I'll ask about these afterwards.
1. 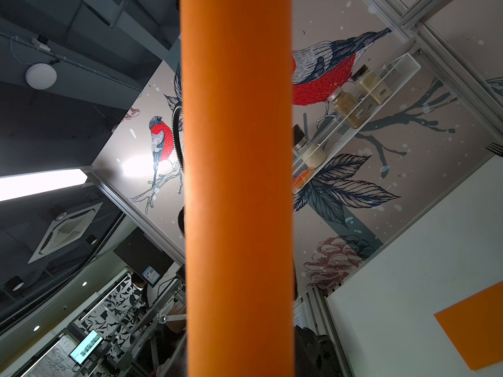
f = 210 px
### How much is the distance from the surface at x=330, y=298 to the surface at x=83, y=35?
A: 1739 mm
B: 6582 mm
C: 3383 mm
C

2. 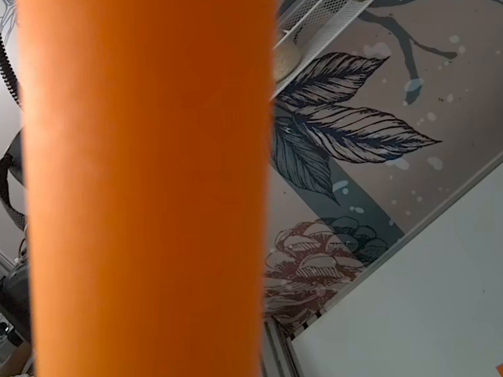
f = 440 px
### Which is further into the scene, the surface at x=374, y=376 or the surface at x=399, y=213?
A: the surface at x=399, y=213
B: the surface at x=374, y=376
A

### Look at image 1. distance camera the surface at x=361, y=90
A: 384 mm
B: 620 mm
B

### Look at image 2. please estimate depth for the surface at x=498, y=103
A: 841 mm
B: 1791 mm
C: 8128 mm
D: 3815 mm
A

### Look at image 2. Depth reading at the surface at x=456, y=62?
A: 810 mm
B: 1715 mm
A

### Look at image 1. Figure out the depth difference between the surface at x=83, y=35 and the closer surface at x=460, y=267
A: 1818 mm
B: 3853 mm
A

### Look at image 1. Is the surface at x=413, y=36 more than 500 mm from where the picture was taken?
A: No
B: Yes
B

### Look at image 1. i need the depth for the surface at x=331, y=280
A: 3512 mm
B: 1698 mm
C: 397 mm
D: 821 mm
D

